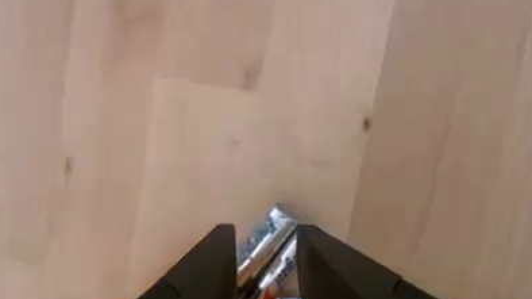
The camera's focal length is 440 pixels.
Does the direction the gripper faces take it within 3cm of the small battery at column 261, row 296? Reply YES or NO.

NO

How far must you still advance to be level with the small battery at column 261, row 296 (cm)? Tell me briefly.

Approx. 6.0cm.

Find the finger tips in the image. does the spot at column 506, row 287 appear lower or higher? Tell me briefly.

In the image, the spot at column 506, row 287 appears lower than the finger tips.

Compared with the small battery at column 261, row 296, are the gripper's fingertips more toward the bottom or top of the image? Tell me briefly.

The gripper's fingertips are nearer the top of the image than the small battery at column 261, row 296.

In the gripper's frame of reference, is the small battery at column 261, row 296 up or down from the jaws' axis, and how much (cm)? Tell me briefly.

You'd move 6.0cm down.

